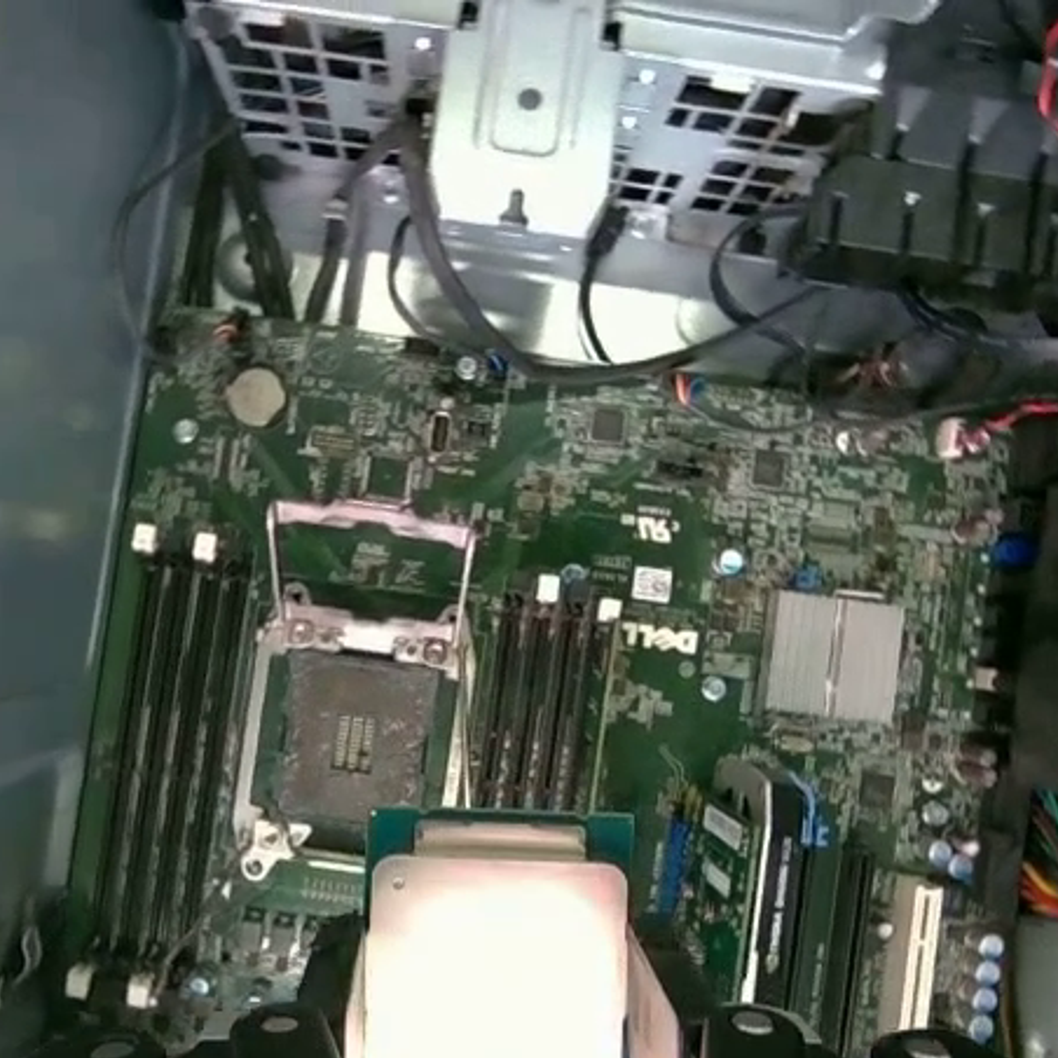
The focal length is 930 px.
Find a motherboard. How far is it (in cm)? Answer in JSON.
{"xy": [417, 579], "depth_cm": 32.4}
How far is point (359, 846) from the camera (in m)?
0.318
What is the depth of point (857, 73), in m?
0.252
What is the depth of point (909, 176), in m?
0.254
